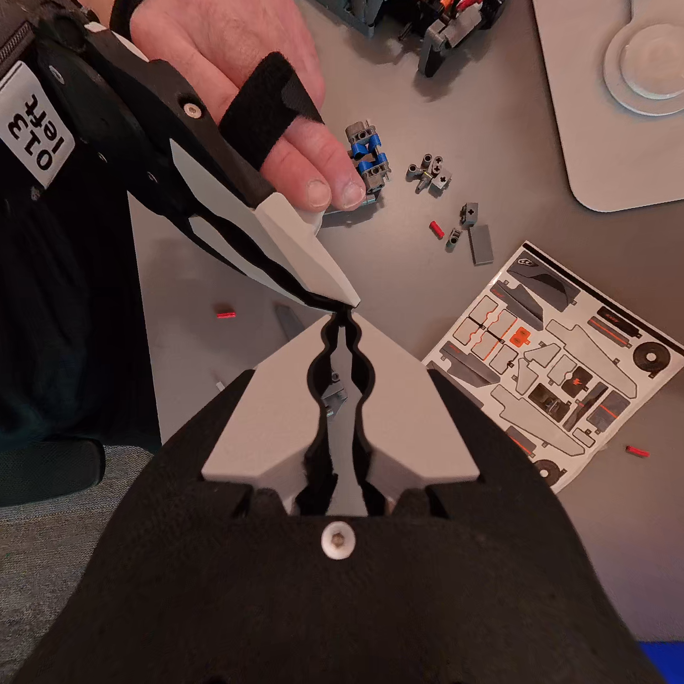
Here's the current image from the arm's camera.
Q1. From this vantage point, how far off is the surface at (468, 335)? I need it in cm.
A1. 24.2 centimeters.

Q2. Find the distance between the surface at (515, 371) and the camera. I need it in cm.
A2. 23.7 centimeters.

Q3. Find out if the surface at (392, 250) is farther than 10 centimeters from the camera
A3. Yep.

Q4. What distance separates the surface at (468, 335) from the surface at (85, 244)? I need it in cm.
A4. 42.7 centimeters.

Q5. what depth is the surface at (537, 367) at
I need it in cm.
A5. 23.5 centimeters.

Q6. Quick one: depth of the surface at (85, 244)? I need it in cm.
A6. 33.3 centimeters.

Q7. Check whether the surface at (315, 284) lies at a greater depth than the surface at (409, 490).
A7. Yep.

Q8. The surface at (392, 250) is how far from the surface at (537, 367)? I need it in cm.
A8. 15.5 centimeters.

